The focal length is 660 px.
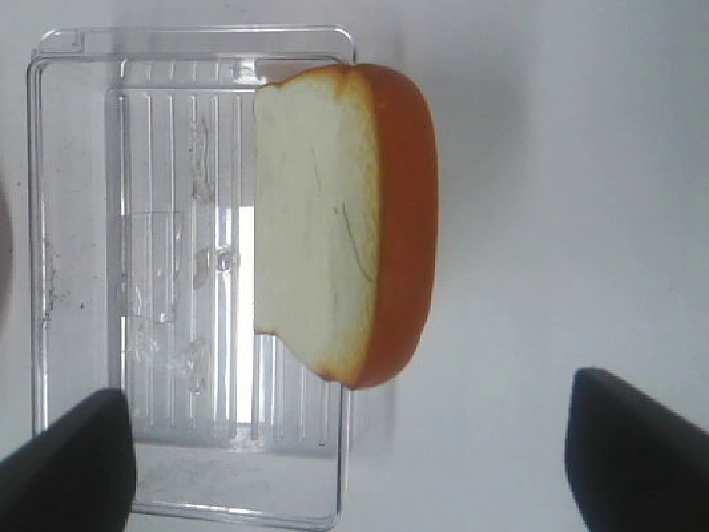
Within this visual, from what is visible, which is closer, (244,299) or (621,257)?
(621,257)

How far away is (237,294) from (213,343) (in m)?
0.027

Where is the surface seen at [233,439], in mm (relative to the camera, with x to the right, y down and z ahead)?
(-59, 85, 326)

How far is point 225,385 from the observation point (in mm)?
323

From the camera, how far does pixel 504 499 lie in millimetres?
314

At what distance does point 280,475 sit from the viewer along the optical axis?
0.326 metres

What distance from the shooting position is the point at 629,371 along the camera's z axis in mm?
300

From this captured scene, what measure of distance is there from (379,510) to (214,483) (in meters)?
0.082

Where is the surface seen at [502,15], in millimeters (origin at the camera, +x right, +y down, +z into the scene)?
(64, -108, 289)

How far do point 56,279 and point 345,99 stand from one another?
0.665 feet

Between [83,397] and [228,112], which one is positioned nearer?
[228,112]

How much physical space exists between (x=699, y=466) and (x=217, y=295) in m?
0.257

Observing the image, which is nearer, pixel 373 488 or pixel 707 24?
pixel 707 24

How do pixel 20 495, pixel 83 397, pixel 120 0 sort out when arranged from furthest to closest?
pixel 83 397 > pixel 120 0 > pixel 20 495

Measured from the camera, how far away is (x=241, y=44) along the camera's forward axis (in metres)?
0.303

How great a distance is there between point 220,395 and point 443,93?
177 millimetres

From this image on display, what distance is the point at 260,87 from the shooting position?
304mm

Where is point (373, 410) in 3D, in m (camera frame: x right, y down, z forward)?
(0.009, 0.068, 0.317)

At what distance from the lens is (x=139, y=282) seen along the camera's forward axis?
12.67 inches

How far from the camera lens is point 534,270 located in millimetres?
300

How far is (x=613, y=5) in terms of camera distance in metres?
0.283

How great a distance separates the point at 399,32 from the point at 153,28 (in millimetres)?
114

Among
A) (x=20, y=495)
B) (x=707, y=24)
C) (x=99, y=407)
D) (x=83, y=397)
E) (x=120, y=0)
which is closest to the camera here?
(x=20, y=495)
